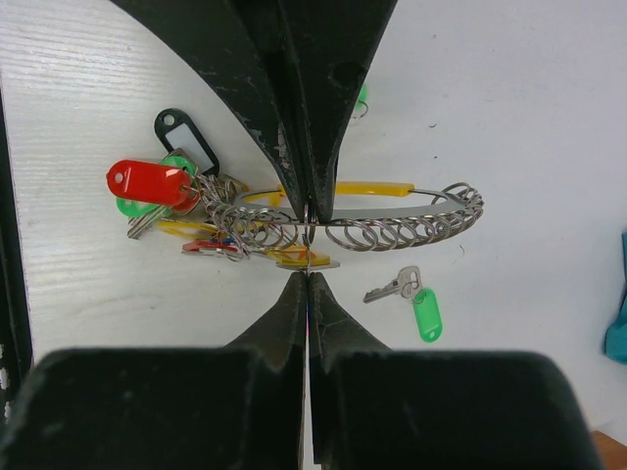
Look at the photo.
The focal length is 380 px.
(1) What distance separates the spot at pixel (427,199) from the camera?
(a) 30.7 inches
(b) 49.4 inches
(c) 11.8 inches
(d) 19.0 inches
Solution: (c)
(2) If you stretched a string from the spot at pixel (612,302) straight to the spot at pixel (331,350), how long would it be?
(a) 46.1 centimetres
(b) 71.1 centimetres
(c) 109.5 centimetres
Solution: (a)
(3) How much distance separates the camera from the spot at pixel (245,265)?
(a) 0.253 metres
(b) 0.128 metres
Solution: (a)
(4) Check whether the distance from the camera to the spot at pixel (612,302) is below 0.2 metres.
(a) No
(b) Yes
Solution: (a)
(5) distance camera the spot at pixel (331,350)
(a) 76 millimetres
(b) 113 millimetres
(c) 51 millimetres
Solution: (a)
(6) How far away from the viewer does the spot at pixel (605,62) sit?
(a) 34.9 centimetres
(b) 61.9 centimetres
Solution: (a)
